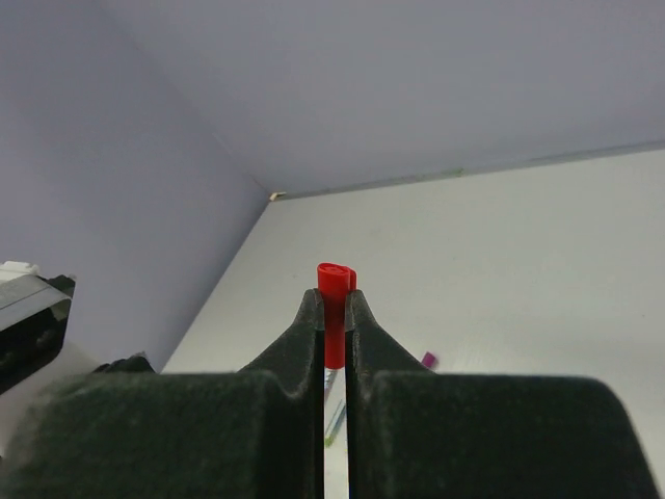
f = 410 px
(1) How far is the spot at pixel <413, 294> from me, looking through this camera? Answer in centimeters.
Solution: 58.5cm.
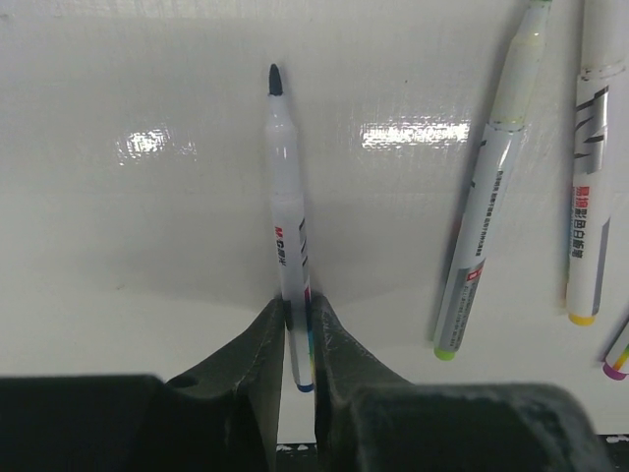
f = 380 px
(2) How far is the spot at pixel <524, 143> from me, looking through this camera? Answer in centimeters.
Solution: 11.0cm.
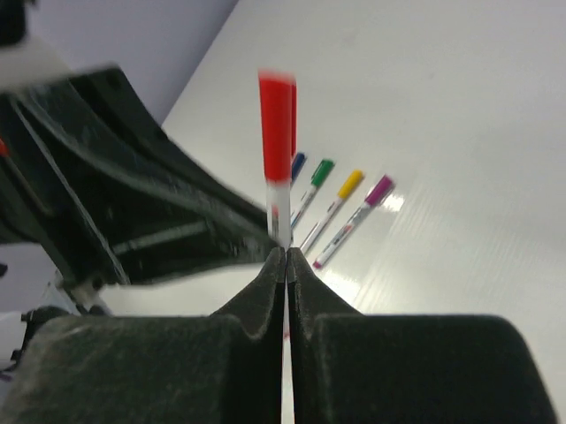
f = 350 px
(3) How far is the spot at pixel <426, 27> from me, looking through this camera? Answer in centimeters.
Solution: 48.1cm.
